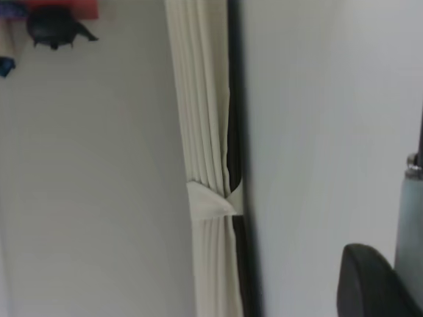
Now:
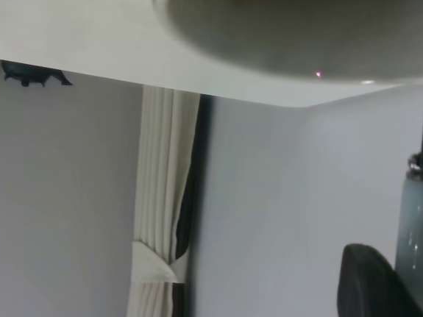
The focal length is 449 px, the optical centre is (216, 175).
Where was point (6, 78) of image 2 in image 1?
[35, 45]
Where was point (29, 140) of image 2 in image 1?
[70, 102]
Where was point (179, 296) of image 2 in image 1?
[240, 227]
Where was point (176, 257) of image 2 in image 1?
[231, 190]
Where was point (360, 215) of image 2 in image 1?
[415, 85]
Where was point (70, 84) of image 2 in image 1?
[96, 39]
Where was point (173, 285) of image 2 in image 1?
[233, 217]
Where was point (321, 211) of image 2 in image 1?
[371, 95]
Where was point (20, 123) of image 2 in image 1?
[57, 87]
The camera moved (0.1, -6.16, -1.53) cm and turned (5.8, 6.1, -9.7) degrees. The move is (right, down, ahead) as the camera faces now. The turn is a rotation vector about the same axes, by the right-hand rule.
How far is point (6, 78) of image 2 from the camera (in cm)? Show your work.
In image 1: (35, 45)
Lens distortion: small
Without the rotation = (35, 45) rotated by (-5.8, -6.1, 9.7) degrees = (5, 55)
Parallax in y = 55 - 78 = -23 px
Pixels from centre = 55 - 175 = -120 px
Depth = (focal length × move down - pixels from centre × move ahead) / parallax = (449 × (-6.16) - (-120) × (-1.53)) / (-23) = (-2765.84 - 183.6) / (-23) = -2949.44 / (-23) = 128.2 cm
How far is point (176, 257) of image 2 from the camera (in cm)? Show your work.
In image 1: (231, 190)
Lens distortion: small
Without the rotation = (231, 190) rotated by (-5.8, -6.1, 9.7) degrees = (177, 234)
Parallax in y = 234 - 257 = -23 px
Pixels from centre = 234 - 175 = 59 px
Depth = (focal length × move down - pixels from centre × move ahead) / parallax = (449 × (-6.16) - 59 × (-1.53)) / (-23) = (-2765.84 - (-90.27)) / (-23) = -2675.57 / (-23) = 116.3 cm
